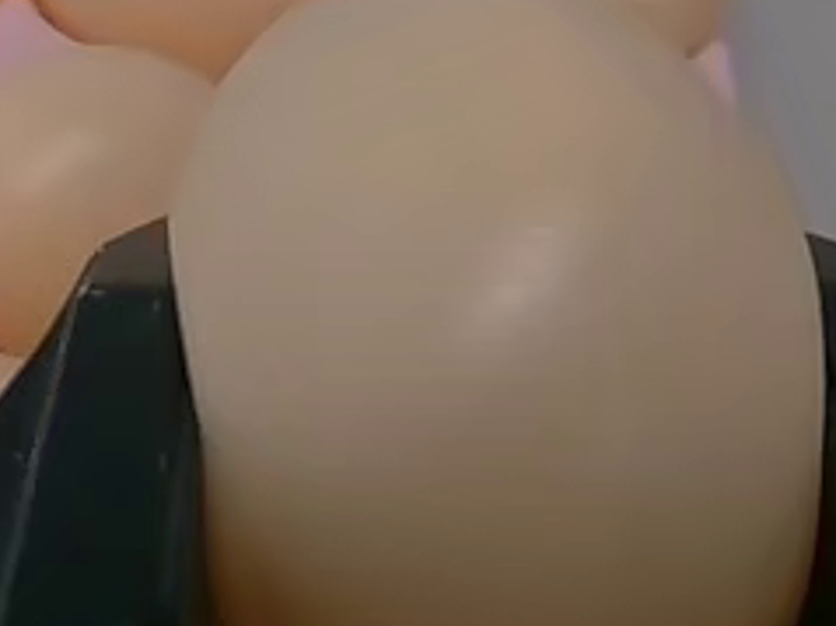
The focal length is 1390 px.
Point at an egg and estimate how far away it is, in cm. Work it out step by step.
Location: (494, 267)
Edges: (197, 406), (819, 329)
Size in pixels = √((819 − 197)² + (406 − 329)²) = 627 px
Physical size ≈ 3.3 cm
Distance = focal length × physical size / size in pixels = 1390 × 3.3 / 627 = 7.3 cm
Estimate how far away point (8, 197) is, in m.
0.136
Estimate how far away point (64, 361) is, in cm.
7.6
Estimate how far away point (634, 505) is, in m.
0.066
